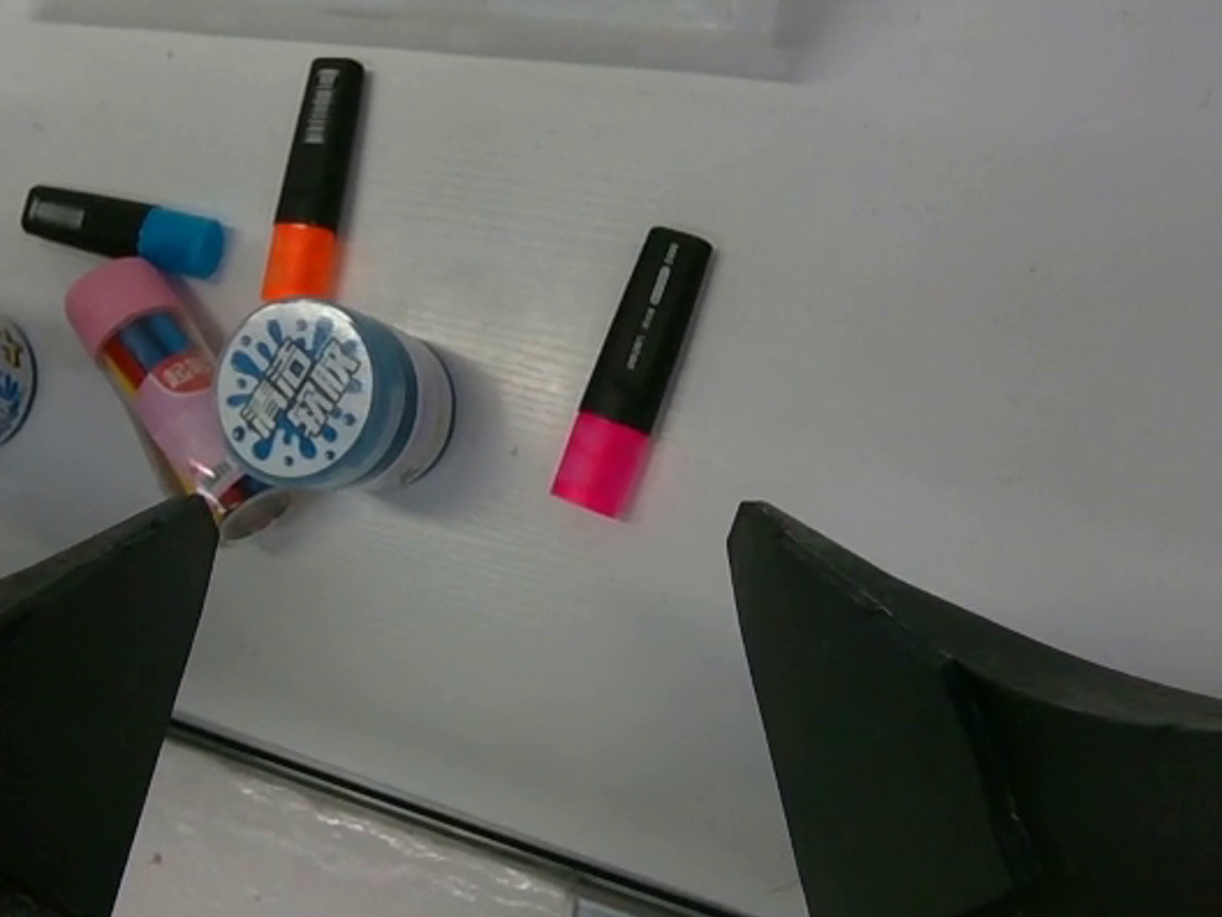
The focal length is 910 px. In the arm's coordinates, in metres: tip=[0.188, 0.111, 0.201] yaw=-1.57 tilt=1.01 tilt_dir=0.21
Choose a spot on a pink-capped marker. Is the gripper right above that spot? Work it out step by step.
Pink-capped marker: pixel (607, 450)
Spot straight below the gripper: (653, 511)
Error right in the picture ≈ -0.014 m
Error up in the picture ≈ 0.022 m
Picture right, in the arm's axes = (cos(yaw), sin(yaw)) = (cos(-1.57), sin(-1.57)) = (0.001, -1.000)
Picture up, in the arm's axes = (-sin(yaw), cos(yaw)) = (1.000, 0.001)
Move = error right × picture right + error up × picture up = -0.014 × (0.001, -1.000) + 0.022 × (1.000, 0.001) = (0.022, 0.014) m
Target = tip + move = (0.188, 0.111) + (0.022, 0.014) = (0.210, 0.125) m
Length of the move = √(0.022² + 0.014²) = 0.026 m
Lined up (within 0.02 m)? 0.026 ≥ 0.02, so no
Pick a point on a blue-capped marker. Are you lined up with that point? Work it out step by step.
Blue-capped marker: pixel (174, 241)
Spot straight below the gripper: (653, 511)
Error right in the picture ≈ -0.197 m
Error up in the picture ≈ 0.111 m
Picture right, in the arm's axes = (cos(yaw), sin(yaw)) = (cos(-1.57), sin(-1.57)) = (0.001, -1.000)
Picture up, in the arm's axes = (-sin(yaw), cos(yaw)) = (1.000, 0.001)
Move = error right × picture right + error up × picture up = -0.197 × (0.001, -1.000) + 0.111 × (1.000, 0.001) = (0.111, 0.197) m
Target = tip + move = (0.188, 0.111) + (0.111, 0.197) = (0.299, 0.308) m
Length of the move = √(0.111² + 0.197²) = 0.226 m
Lined up (within 0.02 m)? 0.226 ≥ 0.02, so no
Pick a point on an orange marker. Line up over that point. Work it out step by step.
Orange marker: pixel (313, 191)
Spot straight below the gripper: (653, 511)
Error right in the picture ≈ -0.132 m
Error up in the picture ≈ 0.127 m
Picture right, in the arm's axes = (cos(yaw), sin(yaw)) = (cos(-1.57), sin(-1.57)) = (0.001, -1.000)
Picture up, in the arm's axes = (-sin(yaw), cos(yaw)) = (1.000, 0.001)
Move = error right × picture right + error up × picture up = -0.132 × (0.001, -1.000) + 0.127 × (1.000, 0.001) = (0.127, 0.132) m
Target = tip + move = (0.188, 0.111) + (0.127, 0.132) = (0.315, 0.243) m
Length of the move = √(0.127² + 0.132²) = 0.183 m
Already lined up (within 0.02 m)? 0.183 ≥ 0.02, so no
